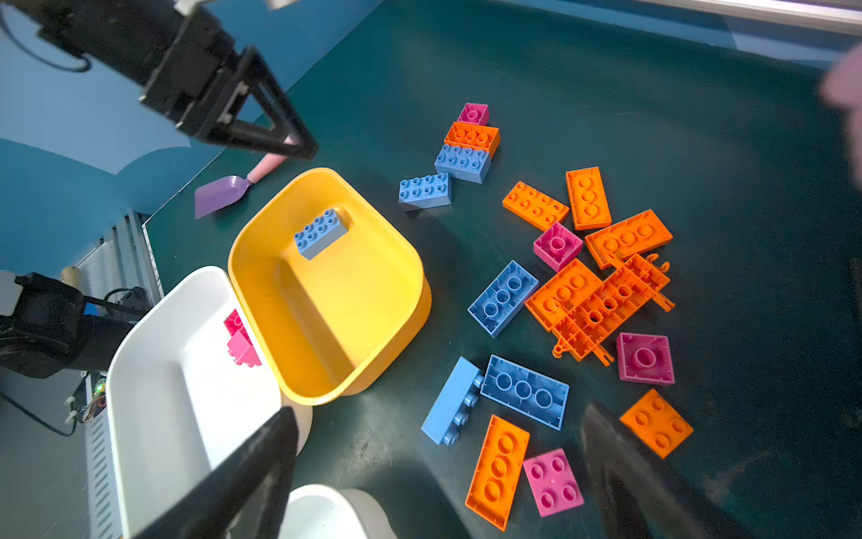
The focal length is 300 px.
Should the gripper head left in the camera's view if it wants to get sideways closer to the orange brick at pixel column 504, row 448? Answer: No.
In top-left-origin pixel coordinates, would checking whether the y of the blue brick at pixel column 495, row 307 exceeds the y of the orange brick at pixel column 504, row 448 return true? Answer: No.
